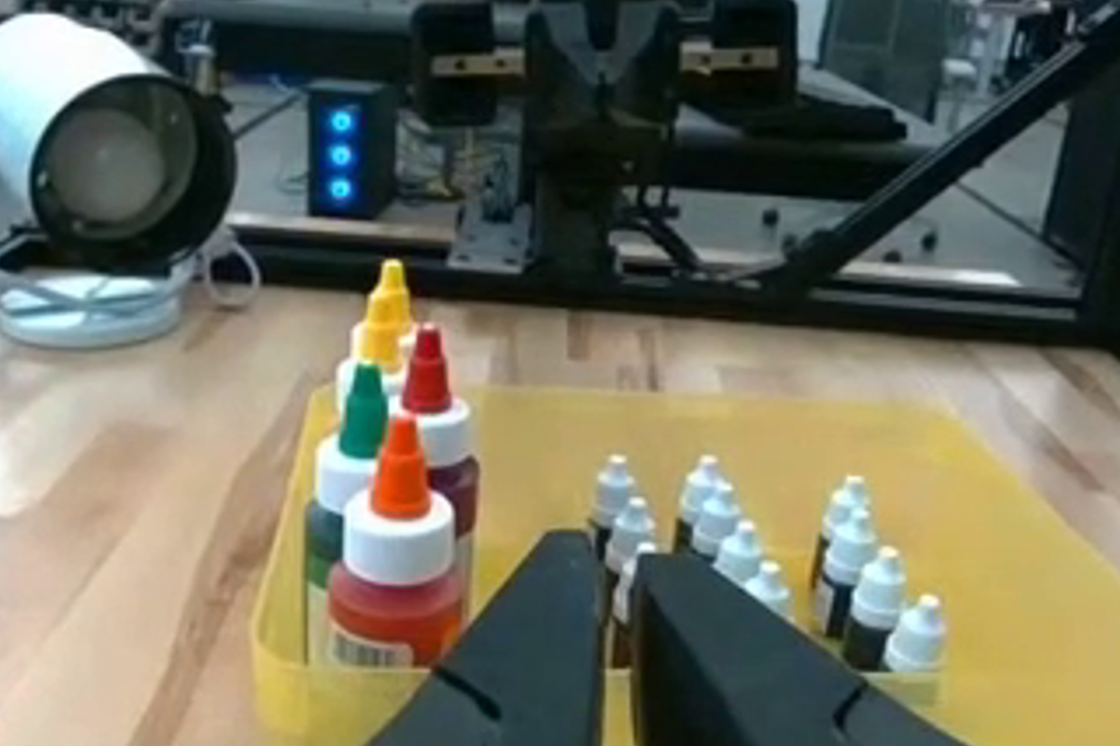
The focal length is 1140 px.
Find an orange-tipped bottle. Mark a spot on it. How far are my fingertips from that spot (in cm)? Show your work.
Where the fingertips would meet: at (629, 588), depth ≈ 11.0 cm
Orange-tipped bottle: at (393, 586), depth ≈ 27.1 cm
Ahead = object depth - fingertip depth = 27.1 - 11.0 = 16.1 cm
Right of the fingertips ≈ -4.1 cm
Down from the fingertips ≈ 2.8 cm
Total distance = √(ahead² + right² + down²) = √(16.1² + (-4.1)² + 2.8²) = 16.8 cm
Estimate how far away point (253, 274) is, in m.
0.657
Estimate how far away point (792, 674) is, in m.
0.075
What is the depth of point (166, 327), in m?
0.572
